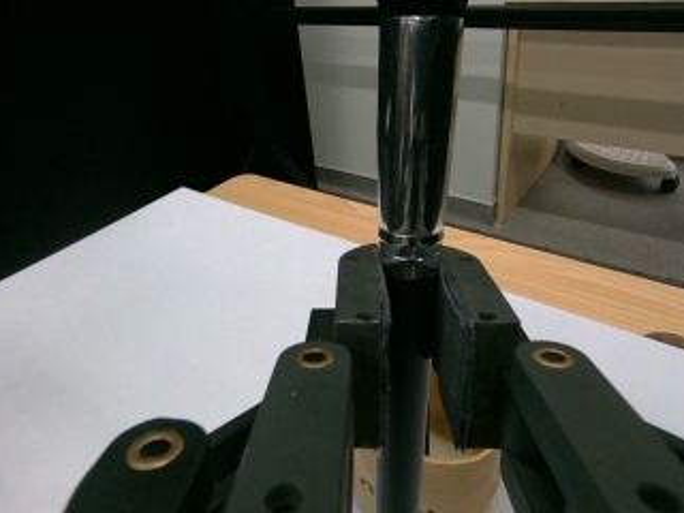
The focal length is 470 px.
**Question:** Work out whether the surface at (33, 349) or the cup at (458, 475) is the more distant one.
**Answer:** The surface at (33, 349).

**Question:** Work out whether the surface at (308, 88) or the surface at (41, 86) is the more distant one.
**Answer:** The surface at (308, 88).

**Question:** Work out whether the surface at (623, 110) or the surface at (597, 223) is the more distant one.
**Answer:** The surface at (597, 223).

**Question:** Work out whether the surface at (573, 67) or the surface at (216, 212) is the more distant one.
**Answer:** The surface at (573, 67).

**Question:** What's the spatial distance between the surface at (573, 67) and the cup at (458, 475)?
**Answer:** 1292mm.

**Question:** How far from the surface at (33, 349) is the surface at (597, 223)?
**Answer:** 1572mm.

